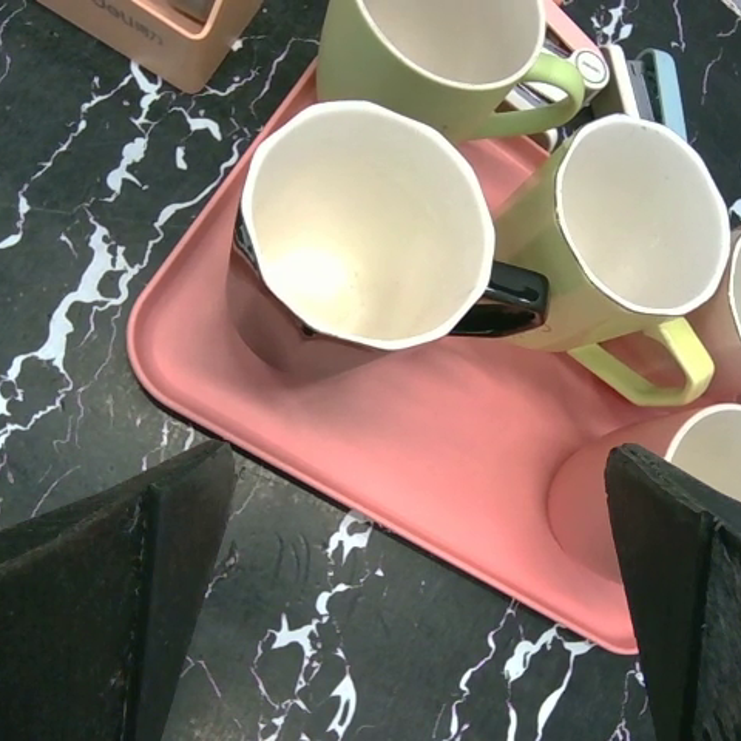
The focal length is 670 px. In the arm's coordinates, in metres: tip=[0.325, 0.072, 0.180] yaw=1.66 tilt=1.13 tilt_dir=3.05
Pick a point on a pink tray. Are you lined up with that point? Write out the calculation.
Pink tray: pixel (433, 436)
Spot straight below the gripper: (293, 493)
Gap right in the picture ~ 0.066 m
Gap up in the picture ~ 0.028 m
Picture right, in the arm's axes = (cos(yaw), sin(yaw)) = (cos(1.66), sin(1.66)) = (-0.089, 0.996)
Picture up, in the arm's axes = (-sin(yaw), cos(yaw)) = (-0.996, -0.089)
Move = gap right * picture right + gap up * picture up = 0.066 * (-0.089, 0.996) + 0.028 * (-0.996, -0.089) = (-0.034, 0.063) m
New position = tip + move = (0.325, 0.072) + (-0.034, 0.063) = (0.291, 0.135) m
Length of the move = sqrt((-0.034)**2 + 0.063**2) = 0.072 m
Lined up (within 0.02 m)? 0.072 >= 0.02, so no
